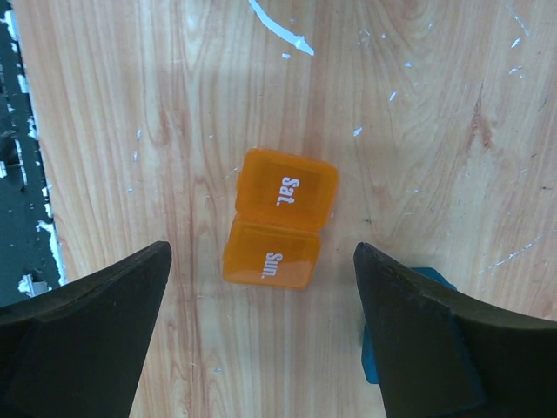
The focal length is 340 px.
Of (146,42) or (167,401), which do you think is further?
(167,401)

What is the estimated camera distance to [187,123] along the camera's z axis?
0.499 ft

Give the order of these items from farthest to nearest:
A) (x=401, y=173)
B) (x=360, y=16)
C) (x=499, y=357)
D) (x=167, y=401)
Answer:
(x=167, y=401), (x=401, y=173), (x=360, y=16), (x=499, y=357)

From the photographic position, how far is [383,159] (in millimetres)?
157

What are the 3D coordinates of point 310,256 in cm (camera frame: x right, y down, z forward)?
(1.5, 2.1, 14.6)

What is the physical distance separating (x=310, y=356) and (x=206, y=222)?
3.87 inches

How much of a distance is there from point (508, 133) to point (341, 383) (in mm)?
161

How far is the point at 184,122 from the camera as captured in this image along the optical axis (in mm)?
152

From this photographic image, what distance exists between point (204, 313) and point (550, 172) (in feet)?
0.613

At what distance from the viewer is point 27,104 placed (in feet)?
0.490

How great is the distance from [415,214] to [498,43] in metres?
0.081

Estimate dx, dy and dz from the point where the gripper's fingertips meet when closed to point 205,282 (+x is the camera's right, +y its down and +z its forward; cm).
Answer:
(-3.0, 2.0, 2.8)

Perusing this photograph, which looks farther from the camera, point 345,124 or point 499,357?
point 345,124

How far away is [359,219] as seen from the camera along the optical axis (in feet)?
0.547

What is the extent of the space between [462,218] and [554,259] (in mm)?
57

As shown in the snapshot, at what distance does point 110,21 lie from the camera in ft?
0.456

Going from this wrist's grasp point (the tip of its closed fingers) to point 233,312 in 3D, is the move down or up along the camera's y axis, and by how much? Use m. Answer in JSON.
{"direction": "down", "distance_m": 0.037}

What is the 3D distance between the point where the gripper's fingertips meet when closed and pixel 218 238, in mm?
31

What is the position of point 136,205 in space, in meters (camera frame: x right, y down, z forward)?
(-0.068, 0.000, 0.164)

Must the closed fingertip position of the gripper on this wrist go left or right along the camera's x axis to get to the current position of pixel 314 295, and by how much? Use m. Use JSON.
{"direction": "right", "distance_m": 0.027}

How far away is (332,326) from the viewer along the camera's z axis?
18.7 centimetres

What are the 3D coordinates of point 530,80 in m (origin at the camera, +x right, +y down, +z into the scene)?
(0.111, -0.055, 0.147)

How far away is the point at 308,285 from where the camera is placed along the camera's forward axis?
0.585ft

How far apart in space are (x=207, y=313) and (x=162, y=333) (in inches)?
1.15

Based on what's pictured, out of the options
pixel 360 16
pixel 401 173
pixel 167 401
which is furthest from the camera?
pixel 167 401

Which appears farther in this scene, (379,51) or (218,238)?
(218,238)

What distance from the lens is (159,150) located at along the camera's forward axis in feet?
0.511
